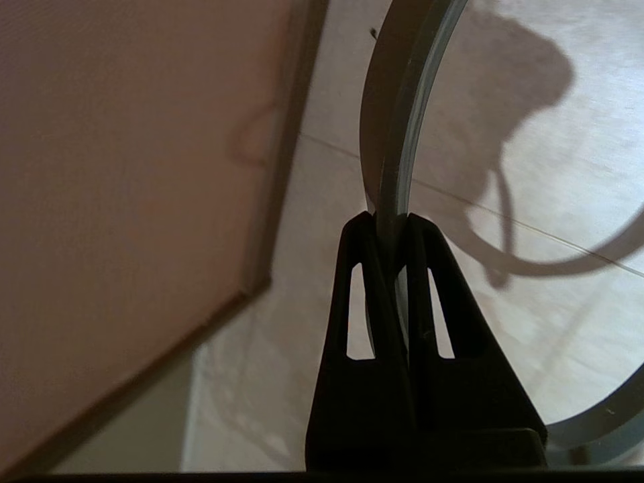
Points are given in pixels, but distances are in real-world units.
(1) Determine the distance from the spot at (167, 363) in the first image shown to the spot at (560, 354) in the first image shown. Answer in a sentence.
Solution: The distance of the spot at (167, 363) in the first image shown from the spot at (560, 354) in the first image shown is about 35.7 cm.
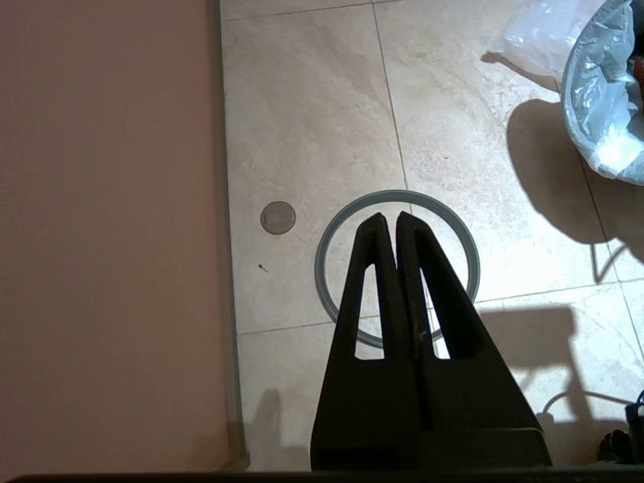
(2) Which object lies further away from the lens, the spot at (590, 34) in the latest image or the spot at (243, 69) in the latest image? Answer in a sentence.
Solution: When the spot at (590, 34) in the latest image and the spot at (243, 69) in the latest image are compared by camera distance, the farther is the spot at (243, 69) in the latest image.
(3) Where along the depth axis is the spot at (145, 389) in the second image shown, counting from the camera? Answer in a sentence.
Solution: The depth at the spot at (145, 389) in the second image shown is 41.2 cm.
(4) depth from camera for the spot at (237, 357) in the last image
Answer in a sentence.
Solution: The depth at the spot at (237, 357) in the last image is 65.7 cm.
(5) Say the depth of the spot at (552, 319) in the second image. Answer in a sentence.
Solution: The spot at (552, 319) in the second image sits 64.1 cm from the camera.
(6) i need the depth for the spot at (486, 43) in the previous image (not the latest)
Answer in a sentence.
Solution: The distance from the camera to the spot at (486, 43) in the previous image (not the latest) is 33.0 cm.
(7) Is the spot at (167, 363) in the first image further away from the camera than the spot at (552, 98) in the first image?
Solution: yes
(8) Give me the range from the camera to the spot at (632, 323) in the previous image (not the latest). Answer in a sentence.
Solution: Seen from the camera, the spot at (632, 323) in the previous image (not the latest) lies at a depth of 35.7 cm.
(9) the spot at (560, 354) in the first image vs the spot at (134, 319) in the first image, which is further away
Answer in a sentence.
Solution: For the spot at (560, 354) in the first image versus the spot at (134, 319) in the first image, the deeper object is the spot at (560, 354) in the first image.
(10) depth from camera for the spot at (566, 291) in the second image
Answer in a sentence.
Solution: Relative to the camera, the spot at (566, 291) in the second image sits at a depth of 65.1 cm.
